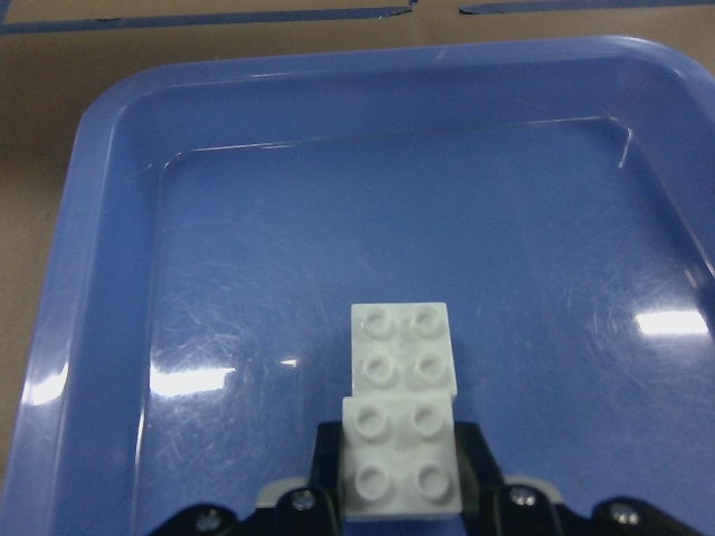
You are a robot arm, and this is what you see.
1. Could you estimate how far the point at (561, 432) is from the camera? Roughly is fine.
17 centimeters from the camera.
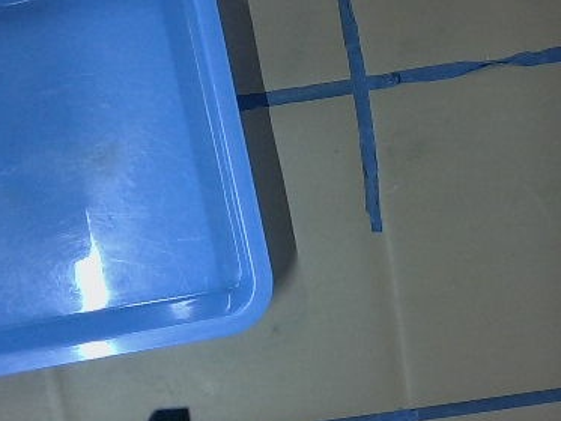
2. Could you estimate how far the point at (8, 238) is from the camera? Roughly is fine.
51 centimeters from the camera.
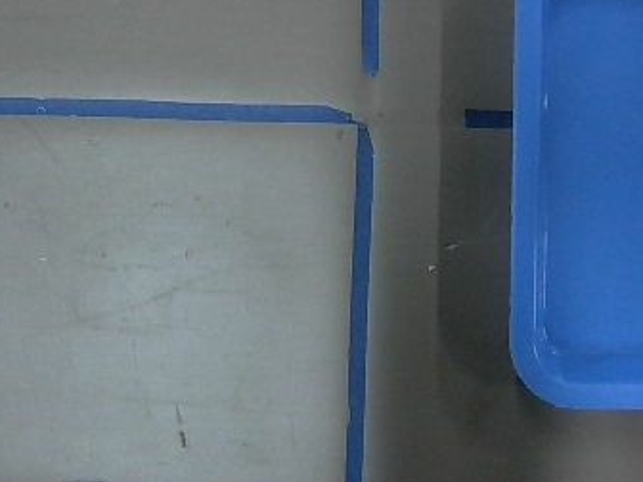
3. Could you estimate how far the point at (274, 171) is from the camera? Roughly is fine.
51 centimeters from the camera.
